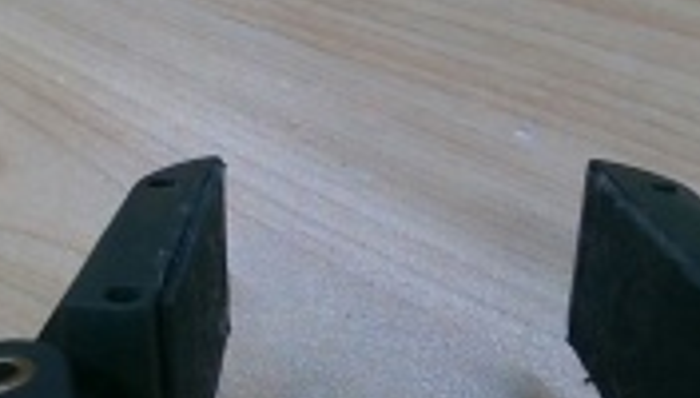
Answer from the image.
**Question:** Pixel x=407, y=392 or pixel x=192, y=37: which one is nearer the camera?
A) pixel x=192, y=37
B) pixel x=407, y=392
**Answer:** B

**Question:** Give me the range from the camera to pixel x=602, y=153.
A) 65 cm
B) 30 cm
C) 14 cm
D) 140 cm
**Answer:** C

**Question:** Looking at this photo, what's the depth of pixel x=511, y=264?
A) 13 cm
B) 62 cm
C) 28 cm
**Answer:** A

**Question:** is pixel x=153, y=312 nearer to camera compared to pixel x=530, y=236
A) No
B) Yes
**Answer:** B

